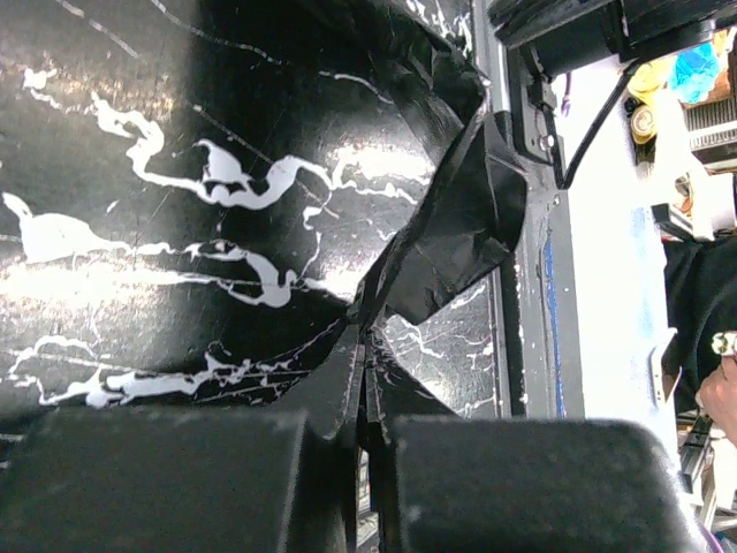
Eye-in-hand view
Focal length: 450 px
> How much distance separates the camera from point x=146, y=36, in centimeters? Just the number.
15
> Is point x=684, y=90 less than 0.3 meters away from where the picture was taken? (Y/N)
N
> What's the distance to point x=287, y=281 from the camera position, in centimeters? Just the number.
19
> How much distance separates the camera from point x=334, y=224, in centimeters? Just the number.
21
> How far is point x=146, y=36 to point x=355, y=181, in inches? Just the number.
4
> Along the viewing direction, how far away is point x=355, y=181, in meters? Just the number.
0.22
